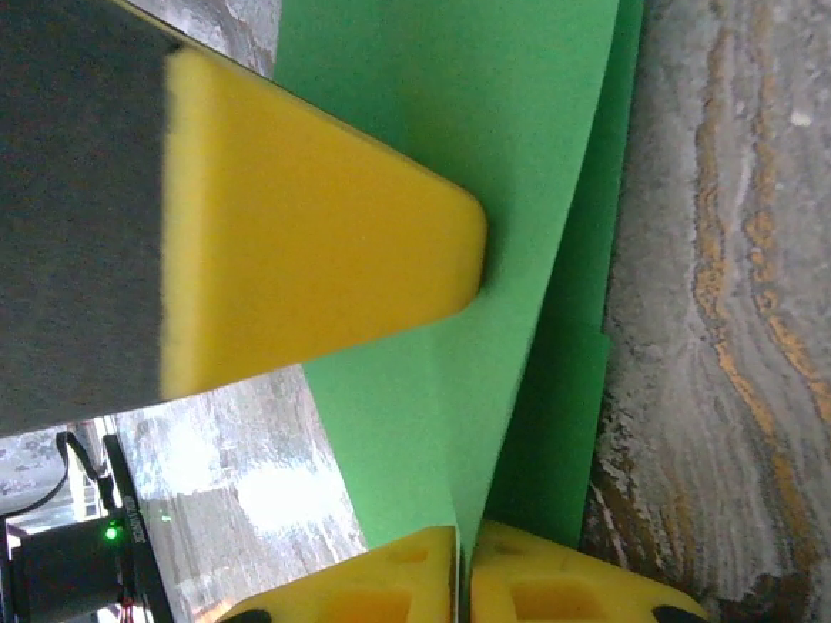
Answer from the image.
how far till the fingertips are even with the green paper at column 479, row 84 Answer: 20 millimeters.
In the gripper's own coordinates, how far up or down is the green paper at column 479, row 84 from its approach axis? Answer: 71 millimeters up.
